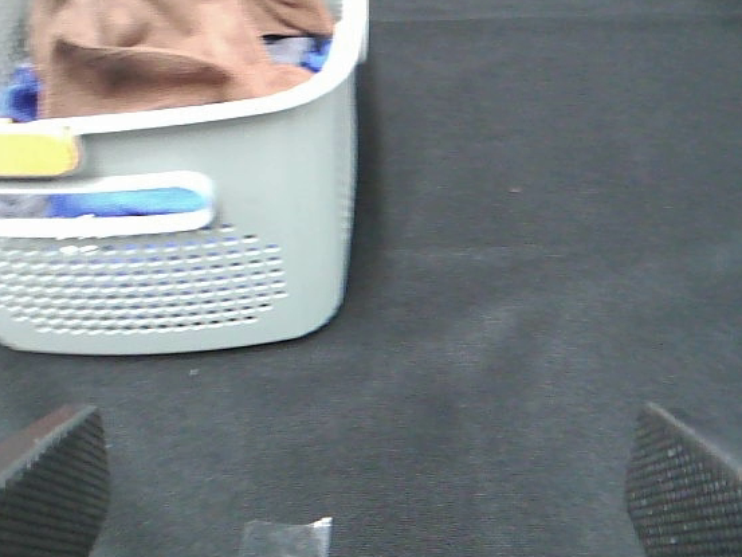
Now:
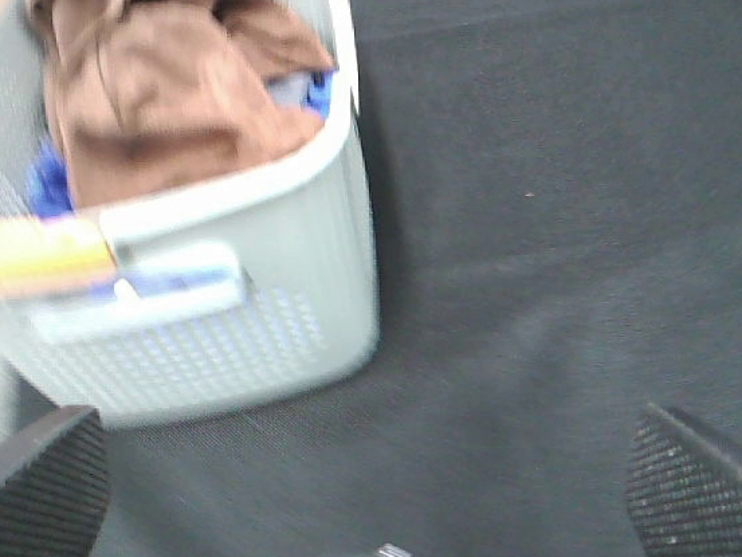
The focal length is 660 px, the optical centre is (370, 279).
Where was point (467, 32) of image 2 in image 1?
[474, 28]
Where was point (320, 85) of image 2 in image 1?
[318, 53]
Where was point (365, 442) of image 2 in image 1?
[310, 408]
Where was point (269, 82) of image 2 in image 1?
[267, 41]
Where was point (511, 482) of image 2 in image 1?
[456, 467]
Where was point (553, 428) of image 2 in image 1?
[506, 419]
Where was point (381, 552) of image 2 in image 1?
[310, 521]
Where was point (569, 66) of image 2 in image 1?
[571, 74]
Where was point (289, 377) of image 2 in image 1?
[240, 330]
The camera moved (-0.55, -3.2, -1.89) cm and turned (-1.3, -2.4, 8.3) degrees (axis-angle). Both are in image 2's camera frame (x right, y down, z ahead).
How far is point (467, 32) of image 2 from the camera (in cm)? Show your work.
Same point in image 1: (474, 28)
Lens distortion: small
Without the rotation = (474, 28) rotated by (1.3, 2.4, -8.3) degrees = (464, -6)
Parallax in y = -6 − 32 = -38 px
Pixels from centre = -6 − 279 = -285 px
Depth = (focal length × move down − pixels from centre × move ahead) / parallax = (660 × (-3.2) − (-285) × (-1.89)) / (-38) = (-2112 − 538.65) / (-38) = -2650.65 / (-38) = 69.8 cm
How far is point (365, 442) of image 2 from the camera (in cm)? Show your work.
Same point in image 1: (310, 408)
Lens distortion: small
Without the rotation = (310, 408) rotated by (1.3, 2.4, -8.3) degrees = (356, 398)
Parallax in y = 398 − 442 = -44 px
Pixels from centre = 398 − 279 = 119 px
Depth = (focal length × move down − pixels from centre × move ahead) / parallax = (660 × (-3.2) − 119 × (-1.89)) / (-44) = (-2112 − (-224.91)) / (-44) = -1887.09 / (-44) = 42.9 cm
